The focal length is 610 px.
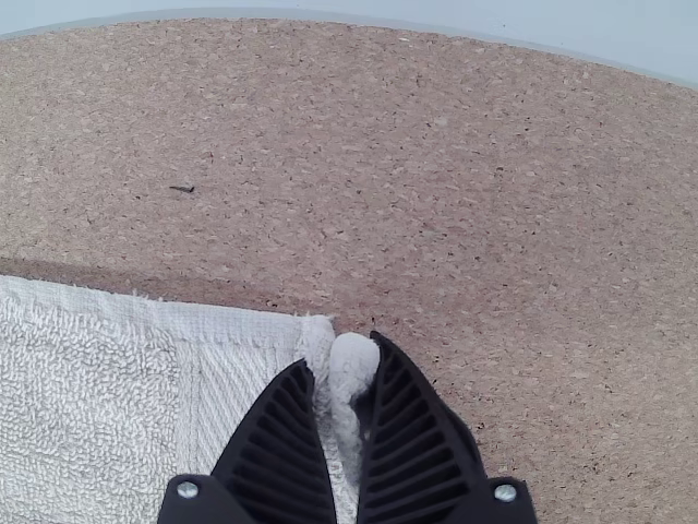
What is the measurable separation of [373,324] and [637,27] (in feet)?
0.356

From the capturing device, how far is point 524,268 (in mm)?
126

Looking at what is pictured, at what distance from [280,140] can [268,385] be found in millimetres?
53

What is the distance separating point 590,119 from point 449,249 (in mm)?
48

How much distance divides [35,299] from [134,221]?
0.033 meters

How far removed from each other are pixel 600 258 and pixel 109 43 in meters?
0.132

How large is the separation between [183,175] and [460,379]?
75 millimetres

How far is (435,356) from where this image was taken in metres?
0.125

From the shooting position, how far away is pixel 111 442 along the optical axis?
0.122m

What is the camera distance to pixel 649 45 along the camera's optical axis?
135mm

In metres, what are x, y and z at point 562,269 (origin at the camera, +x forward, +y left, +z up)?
(0.126, -0.045, 0.001)

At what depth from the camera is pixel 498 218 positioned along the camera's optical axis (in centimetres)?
12.7

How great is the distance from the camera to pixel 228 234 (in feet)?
0.418

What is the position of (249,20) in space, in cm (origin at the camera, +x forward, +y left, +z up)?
(13.3, 2.6, 6.2)

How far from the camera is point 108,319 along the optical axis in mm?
125

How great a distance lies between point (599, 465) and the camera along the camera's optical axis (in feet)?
0.401

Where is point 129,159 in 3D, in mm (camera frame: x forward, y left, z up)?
(129, 53, 27)

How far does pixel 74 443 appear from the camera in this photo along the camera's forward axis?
12.2 centimetres
